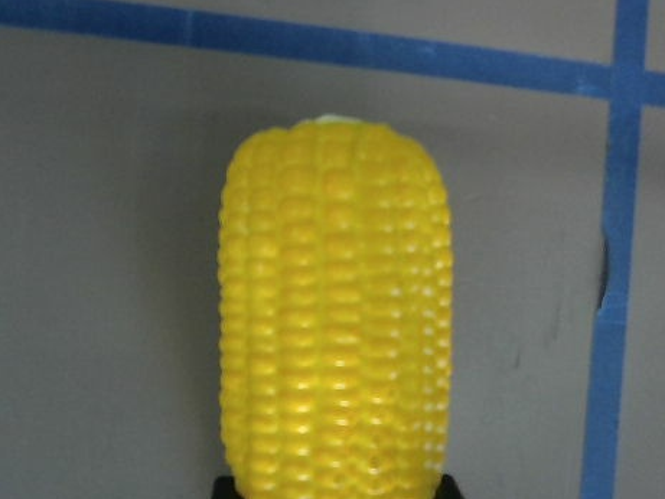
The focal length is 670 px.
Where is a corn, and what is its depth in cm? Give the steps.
Location: (335, 253)
Opposite edges: (222, 368), (449, 368)
Size in the image = 449 − 222 = 227 px
Actual size ≈ 4.7 cm
Distance from the camera = focal length × actual size / size in the image = 670 × 4.7 / 227 = 13.9 cm
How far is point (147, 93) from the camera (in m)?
0.17
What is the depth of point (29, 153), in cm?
16.3
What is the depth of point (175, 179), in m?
0.17
